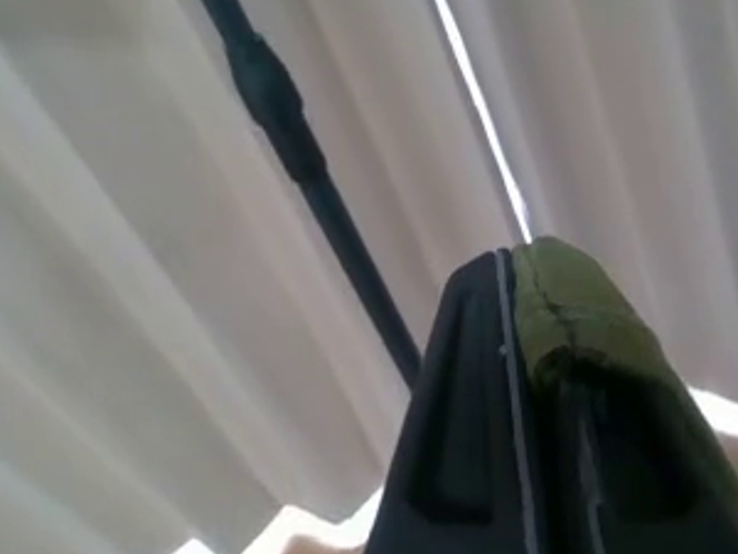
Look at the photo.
Find the distance between the surface at (387, 409) and the surface at (375, 380). Report lengths in centimeters. Answer: 6.2 cm
In this picture, how far from the camera is the surface at (151, 515)? Report lengths in centimeters. Answer: 124.6 cm
Would you say the surface at (387, 409) is behind the surface at (124, 11), depth-wise, from the camera's view? Answer yes or no. Answer: yes
What's the length of the vector from the surface at (124, 11) to the surface at (151, 515)? Report lengths in centimeters. Answer: 77.9 cm
